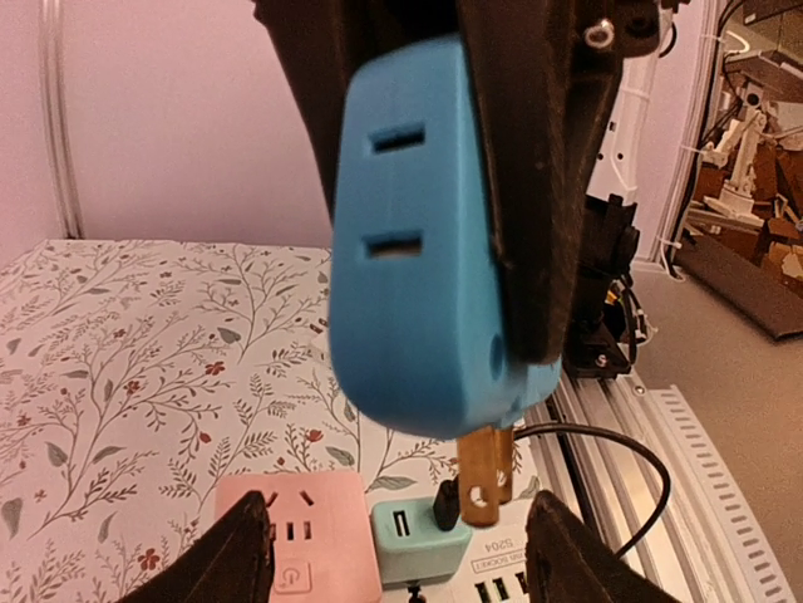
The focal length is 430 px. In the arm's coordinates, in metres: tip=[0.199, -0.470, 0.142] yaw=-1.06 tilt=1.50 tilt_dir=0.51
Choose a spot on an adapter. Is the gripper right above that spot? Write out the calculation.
Adapter: pixel (417, 553)
Spot straight below the gripper: (398, 516)
Offset right in the image ≈ 0.013 m
Offset up in the image ≈ 0.025 m (as if seen from straight overhead; perspective puts the point's pixel below the landing spot)
Image right, in the arm's axes = (cos(yaw), sin(yaw)) = (cos(-1.06), sin(-1.06)) = (0.489, -0.872)
Image up, in the arm's axes = (-sin(yaw), cos(yaw)) = (0.872, 0.489)
Move = offset right × image right + offset up × image up = 0.013 × (0.489, -0.872) + 0.025 × (0.872, 0.489) = (0.028, 0.001) m
New position = tip + move = (0.199, -0.470) + (0.028, 0.001) = (0.227, -0.469) m
Length of the move = √(0.028² + 0.001²) = 0.028 m
Lined up (within 0.02 m)? 0.028 ≥ 0.02, so no
